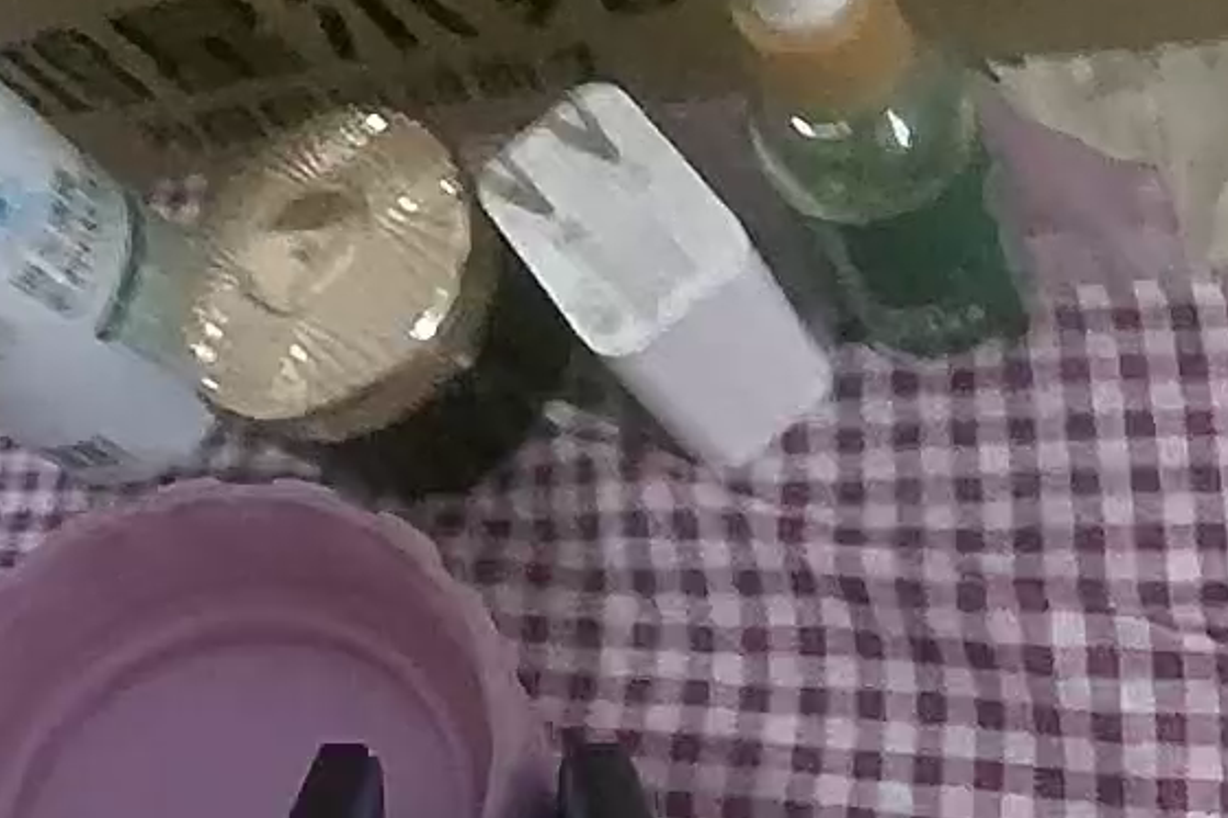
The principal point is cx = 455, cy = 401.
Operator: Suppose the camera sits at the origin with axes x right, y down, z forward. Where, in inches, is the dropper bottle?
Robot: (2.0, -1.4, 8.0)
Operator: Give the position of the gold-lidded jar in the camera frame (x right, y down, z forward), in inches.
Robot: (-0.6, -0.4, 9.9)
